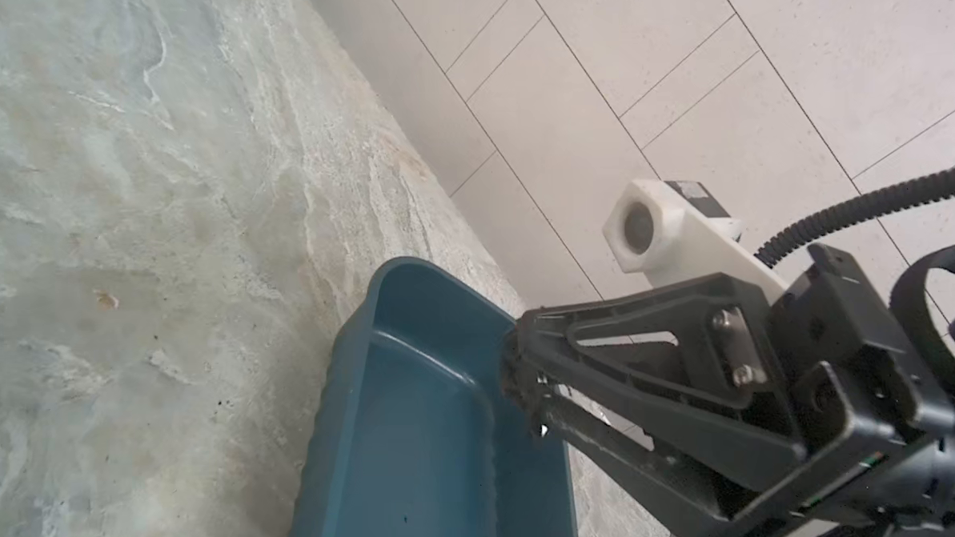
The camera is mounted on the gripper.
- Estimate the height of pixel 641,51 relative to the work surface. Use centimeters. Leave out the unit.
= 21.7
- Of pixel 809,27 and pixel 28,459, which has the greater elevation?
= pixel 809,27
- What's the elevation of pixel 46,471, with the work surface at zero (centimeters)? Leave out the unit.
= 0.0
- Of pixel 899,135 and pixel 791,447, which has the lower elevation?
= pixel 791,447
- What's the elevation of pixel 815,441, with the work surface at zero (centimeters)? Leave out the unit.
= 23.8
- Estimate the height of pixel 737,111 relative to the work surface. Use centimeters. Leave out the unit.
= 25.5
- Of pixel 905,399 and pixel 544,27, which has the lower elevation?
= pixel 544,27
